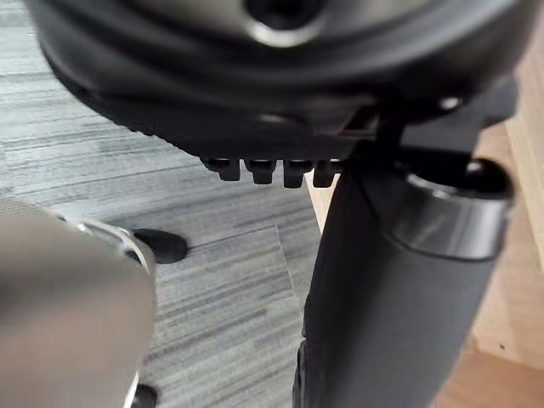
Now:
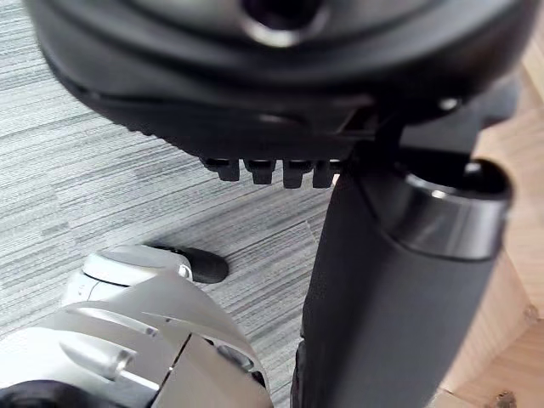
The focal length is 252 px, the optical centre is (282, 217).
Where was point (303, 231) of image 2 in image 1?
[270, 236]
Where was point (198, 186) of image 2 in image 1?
[167, 172]
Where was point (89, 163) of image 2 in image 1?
[49, 127]
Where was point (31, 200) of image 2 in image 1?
out of view
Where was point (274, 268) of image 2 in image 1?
[235, 268]
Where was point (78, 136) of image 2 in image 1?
[41, 95]
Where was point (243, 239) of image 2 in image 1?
[207, 234]
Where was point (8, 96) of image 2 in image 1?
out of view
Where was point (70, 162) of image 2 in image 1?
[27, 122]
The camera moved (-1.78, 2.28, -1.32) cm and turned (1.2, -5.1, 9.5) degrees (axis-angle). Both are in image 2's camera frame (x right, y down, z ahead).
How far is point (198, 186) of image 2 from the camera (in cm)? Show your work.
Same point in image 1: (167, 172)
Lens distortion: small
Without the rotation = (167, 172) rotated by (-1.2, 5.1, -9.5) degrees = (188, 196)
Disparity in x = 188 - 198 = -10 px
Pixels from centre = 188 - 282 = -94 px
Depth = (focal length * move right - pixels from centre * move ahead) / disparity = (252 * (-1.78) - (-94) * (-1.32)) / (-10) = (-448.56 - 124.08) / (-10) = -572.64 / (-10) = 57.3 cm
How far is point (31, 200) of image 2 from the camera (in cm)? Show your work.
Same point in image 1: out of view, so can't triangulate
Estimated depth: about 49.6 cm
